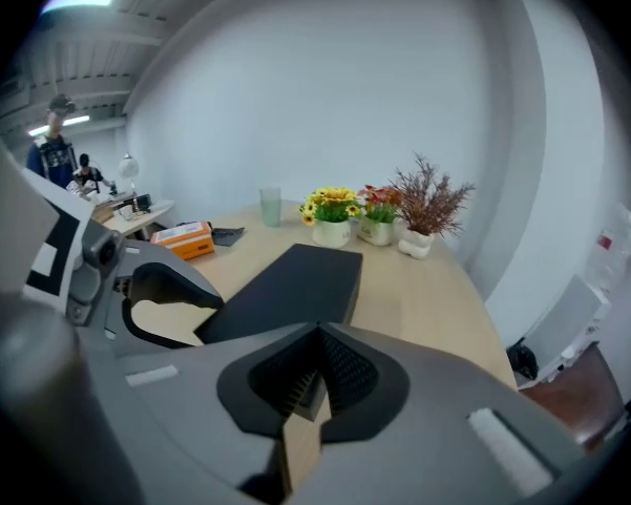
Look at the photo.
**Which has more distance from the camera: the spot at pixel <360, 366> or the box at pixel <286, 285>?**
box at pixel <286, 285>

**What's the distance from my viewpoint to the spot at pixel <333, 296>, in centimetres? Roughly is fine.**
16

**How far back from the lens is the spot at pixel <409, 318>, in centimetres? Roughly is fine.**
26

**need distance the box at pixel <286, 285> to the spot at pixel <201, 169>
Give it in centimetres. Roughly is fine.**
161

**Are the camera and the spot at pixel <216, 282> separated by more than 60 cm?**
no

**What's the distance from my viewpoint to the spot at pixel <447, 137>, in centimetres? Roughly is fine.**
52

